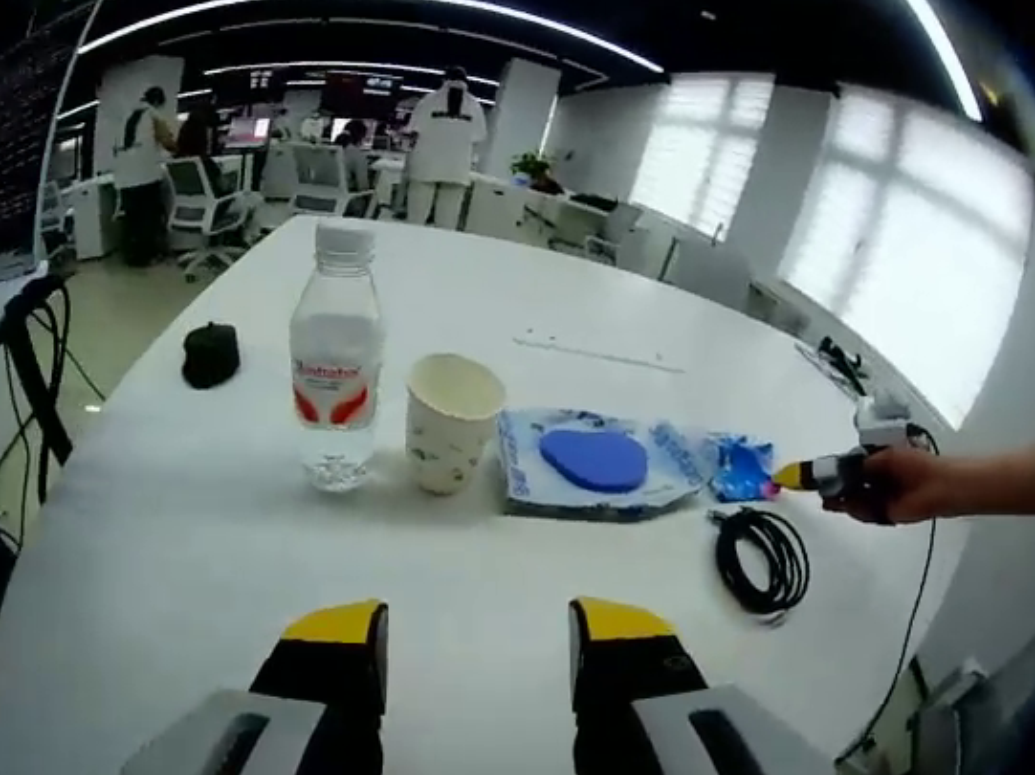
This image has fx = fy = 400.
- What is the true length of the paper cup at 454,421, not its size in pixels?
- Approximately 10.0 cm.
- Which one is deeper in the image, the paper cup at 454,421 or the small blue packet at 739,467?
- The small blue packet.
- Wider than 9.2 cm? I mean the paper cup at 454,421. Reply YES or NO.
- NO.
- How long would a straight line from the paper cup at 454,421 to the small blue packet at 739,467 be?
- Approximately 36.0 cm.
